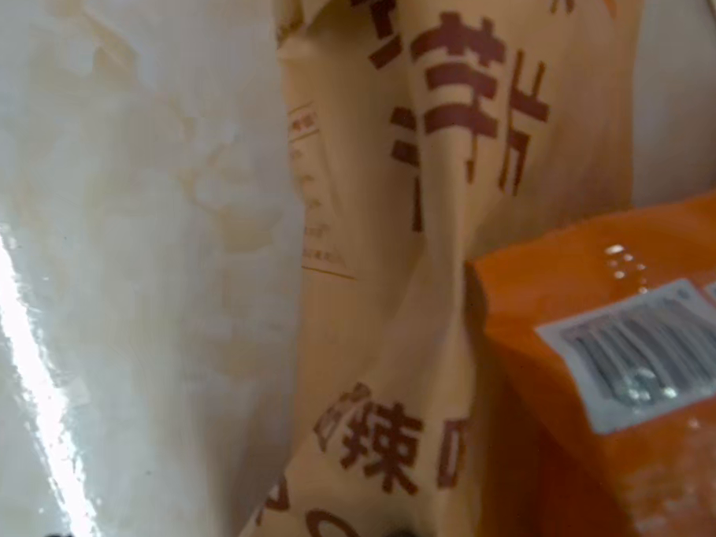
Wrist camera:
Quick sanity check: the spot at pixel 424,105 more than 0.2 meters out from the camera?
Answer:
no
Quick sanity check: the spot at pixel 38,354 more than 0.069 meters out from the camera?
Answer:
yes
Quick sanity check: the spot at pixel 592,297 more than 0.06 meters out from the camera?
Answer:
yes
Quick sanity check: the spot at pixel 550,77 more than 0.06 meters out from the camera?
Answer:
yes
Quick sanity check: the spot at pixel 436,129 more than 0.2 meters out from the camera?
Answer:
no
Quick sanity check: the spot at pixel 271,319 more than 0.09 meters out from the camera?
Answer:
yes
